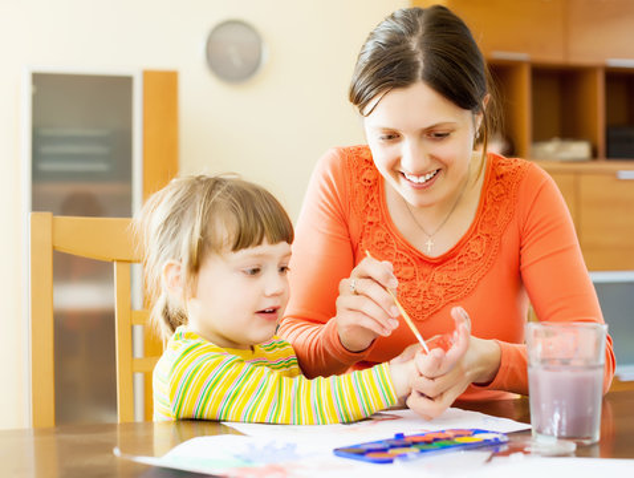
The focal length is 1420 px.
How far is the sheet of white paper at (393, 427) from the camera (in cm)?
146.0
